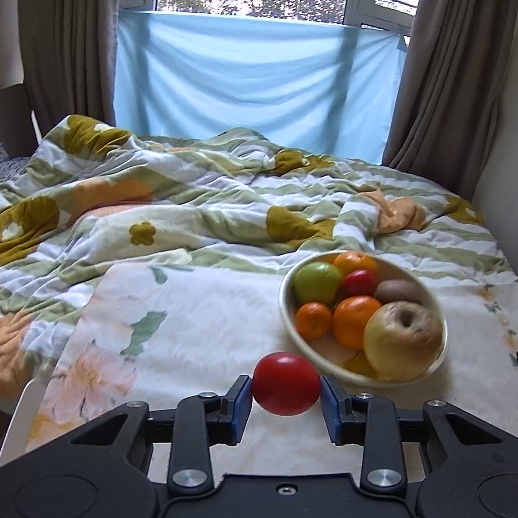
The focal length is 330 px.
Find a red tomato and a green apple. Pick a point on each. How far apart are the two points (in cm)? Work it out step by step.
Red tomato: at (285, 385), depth ≈ 13.6 cm
Green apple: at (315, 283), depth ≈ 34.3 cm
Offset in the image plane ≈ 6.5 cm
Depth offset = 34.3 - 13.6 = 20.7 cm
Straight-line distance = sqrt(offset in the image plane^2 + depth offset^2) = sqrt(6.5^2 + 20.7^2) = 21.7 cm
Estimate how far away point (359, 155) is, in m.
1.440
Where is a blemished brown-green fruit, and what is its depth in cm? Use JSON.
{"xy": [403, 335], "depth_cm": 25.5}
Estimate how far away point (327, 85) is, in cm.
119.5
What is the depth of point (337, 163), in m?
1.093
